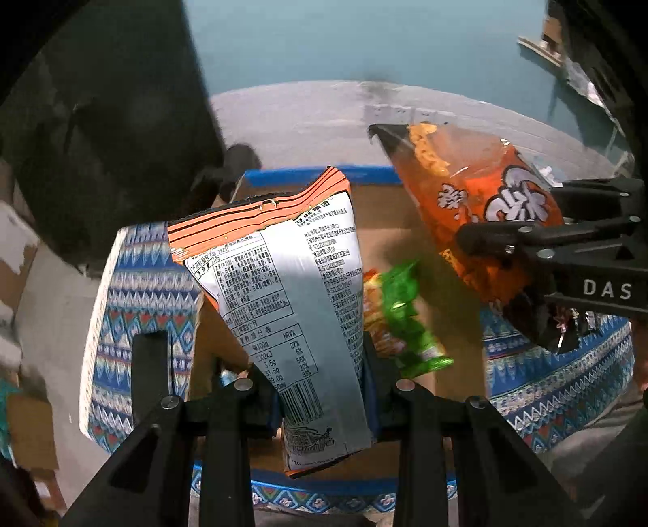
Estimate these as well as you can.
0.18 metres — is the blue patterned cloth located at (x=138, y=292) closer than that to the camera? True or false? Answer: false
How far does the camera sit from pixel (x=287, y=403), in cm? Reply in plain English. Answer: Pixel (x=287, y=403) lies at roughly 8 centimetres from the camera.
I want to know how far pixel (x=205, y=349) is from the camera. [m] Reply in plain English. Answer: From the viewpoint of this photo, pixel (x=205, y=349) is 0.18 metres away.
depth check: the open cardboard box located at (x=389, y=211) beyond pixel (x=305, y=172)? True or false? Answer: true
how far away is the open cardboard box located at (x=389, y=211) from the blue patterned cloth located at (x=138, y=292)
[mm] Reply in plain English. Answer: The estimated distance from the open cardboard box located at (x=389, y=211) to the blue patterned cloth located at (x=138, y=292) is 402 millimetres.
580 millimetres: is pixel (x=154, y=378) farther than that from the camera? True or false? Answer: false
